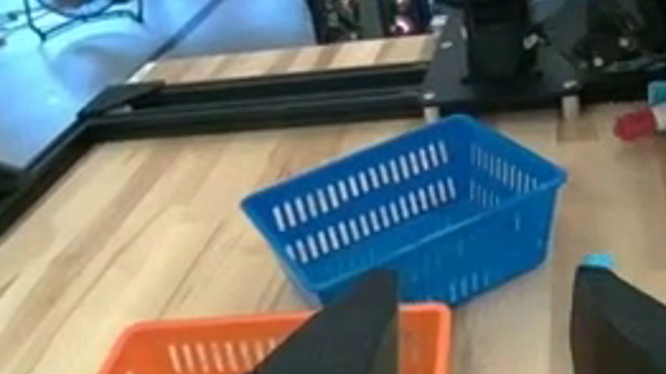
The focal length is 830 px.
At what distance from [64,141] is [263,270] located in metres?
0.293

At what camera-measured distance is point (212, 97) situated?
0.753 metres

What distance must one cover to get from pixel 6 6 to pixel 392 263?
4.742 m

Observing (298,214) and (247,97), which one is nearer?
(298,214)

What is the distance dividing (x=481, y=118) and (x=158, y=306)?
282 millimetres

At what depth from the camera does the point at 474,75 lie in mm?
640

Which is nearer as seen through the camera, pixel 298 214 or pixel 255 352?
pixel 255 352

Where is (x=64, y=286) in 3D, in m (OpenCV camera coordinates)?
(-0.170, 0.063, 0.549)

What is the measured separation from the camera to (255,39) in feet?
11.724

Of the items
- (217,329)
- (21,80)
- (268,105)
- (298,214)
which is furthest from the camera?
(21,80)

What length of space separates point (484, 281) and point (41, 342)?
0.261 metres

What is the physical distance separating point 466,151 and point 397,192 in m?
0.049

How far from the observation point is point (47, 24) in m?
4.432

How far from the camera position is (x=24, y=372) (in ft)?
1.563

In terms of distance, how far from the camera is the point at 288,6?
154.18 inches

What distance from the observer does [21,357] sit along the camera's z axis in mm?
492

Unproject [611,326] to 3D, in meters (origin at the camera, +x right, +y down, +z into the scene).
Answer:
(0.030, 0.015, 0.087)

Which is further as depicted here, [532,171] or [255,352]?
[532,171]

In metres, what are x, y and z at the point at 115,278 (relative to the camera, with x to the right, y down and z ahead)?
(-0.137, 0.058, 0.542)

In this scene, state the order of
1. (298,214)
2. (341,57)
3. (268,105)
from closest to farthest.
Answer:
1. (298,214)
2. (268,105)
3. (341,57)

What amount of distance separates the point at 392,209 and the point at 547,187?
0.389ft

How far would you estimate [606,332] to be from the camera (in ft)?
0.291

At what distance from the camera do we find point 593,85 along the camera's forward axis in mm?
611
